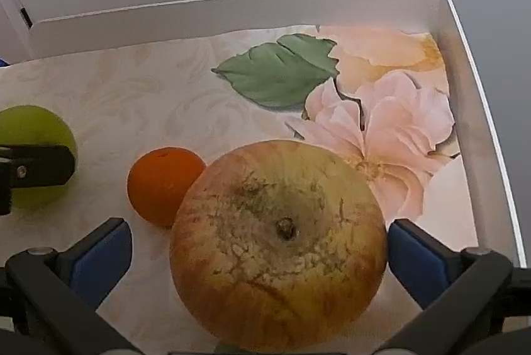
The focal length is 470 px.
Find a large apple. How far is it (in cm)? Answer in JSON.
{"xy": [280, 234], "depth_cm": 13.1}
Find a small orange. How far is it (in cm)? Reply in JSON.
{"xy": [161, 177], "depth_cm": 19.3}
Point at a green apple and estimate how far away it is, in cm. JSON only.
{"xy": [24, 123], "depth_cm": 20.6}
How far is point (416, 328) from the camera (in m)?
0.065
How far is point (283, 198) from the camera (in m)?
0.137
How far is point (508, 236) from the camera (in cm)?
14.0
